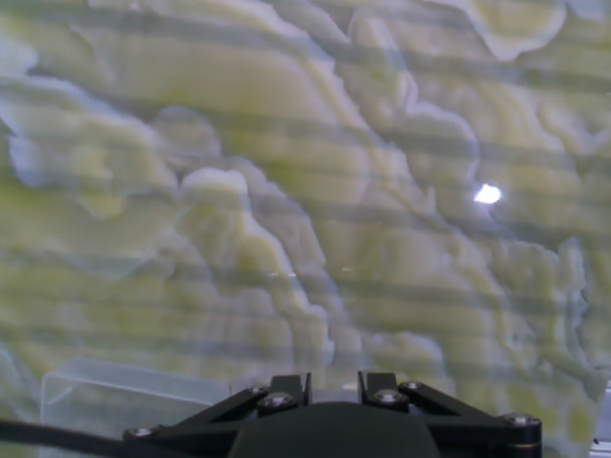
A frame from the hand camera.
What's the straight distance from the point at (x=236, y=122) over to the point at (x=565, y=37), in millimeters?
170 mm

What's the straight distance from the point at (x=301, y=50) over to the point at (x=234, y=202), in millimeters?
82 mm

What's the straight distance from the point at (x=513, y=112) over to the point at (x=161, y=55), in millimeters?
176 mm

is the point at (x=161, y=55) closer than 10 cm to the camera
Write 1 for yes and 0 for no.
0

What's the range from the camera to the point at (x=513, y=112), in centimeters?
28.6 cm

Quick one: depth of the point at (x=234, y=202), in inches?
11.5 in

